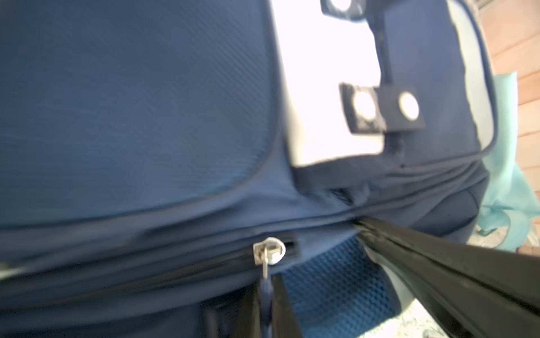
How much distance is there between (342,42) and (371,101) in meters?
0.032

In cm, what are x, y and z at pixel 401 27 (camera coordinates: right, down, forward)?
(8.5, -8.5, 11.8)

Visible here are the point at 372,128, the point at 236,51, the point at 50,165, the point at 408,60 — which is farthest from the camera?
the point at 408,60

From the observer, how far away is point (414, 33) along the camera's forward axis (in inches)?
4.81

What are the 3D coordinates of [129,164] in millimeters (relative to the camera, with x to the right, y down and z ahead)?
(-38, -2, 52)

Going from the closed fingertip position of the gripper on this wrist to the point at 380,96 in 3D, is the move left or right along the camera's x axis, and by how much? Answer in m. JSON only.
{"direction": "right", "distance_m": 0.063}

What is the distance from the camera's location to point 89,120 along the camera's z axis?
0.050 m

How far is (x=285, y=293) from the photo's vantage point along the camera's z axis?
0.251 feet

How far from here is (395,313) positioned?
104 mm

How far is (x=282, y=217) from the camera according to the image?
8.5cm

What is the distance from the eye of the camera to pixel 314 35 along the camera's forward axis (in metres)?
0.086

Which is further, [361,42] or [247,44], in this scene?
[361,42]

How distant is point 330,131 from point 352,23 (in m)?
0.063

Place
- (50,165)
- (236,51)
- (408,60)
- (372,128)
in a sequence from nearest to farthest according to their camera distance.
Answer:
(50,165), (236,51), (372,128), (408,60)

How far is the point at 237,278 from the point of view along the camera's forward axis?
0.077 meters

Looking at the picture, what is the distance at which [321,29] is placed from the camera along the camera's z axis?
0.292ft

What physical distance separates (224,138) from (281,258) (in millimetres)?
54

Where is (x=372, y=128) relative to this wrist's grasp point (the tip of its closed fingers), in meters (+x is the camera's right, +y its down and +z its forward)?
(0.055, -0.072, 0.002)

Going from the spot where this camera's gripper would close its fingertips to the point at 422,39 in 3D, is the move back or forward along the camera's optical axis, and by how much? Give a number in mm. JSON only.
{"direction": "forward", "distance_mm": 31}

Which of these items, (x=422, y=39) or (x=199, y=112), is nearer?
(x=199, y=112)

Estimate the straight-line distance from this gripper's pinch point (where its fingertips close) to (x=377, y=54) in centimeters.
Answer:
13.2

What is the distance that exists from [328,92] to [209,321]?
106 millimetres

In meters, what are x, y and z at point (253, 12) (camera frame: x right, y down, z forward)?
(-0.004, -0.056, 0.071)

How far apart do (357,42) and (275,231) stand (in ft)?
0.335

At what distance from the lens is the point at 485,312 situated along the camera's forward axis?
2.50 inches

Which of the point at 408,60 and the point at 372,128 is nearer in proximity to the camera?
the point at 372,128
